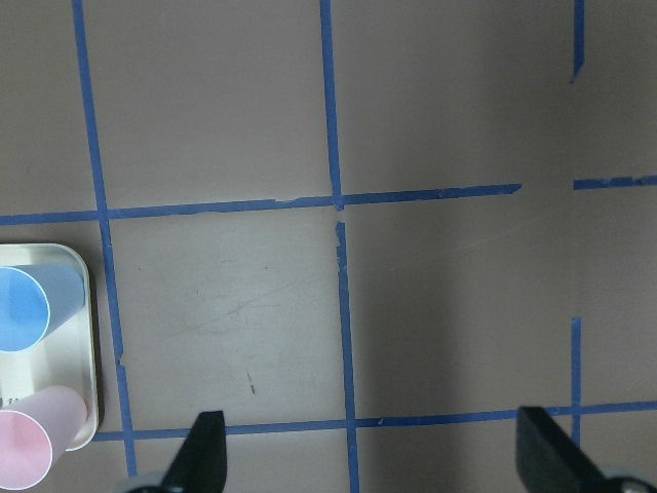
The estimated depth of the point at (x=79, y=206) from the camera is 48.4 cm.
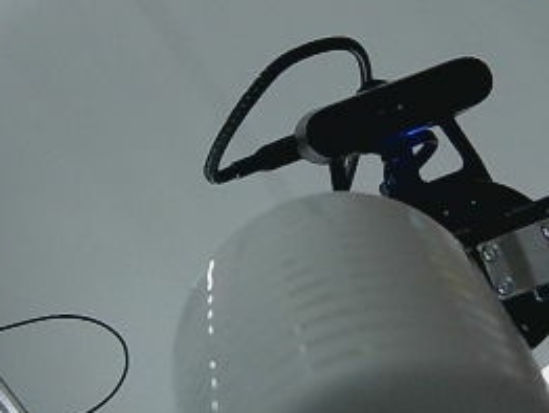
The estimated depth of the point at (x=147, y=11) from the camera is 243.2 cm.
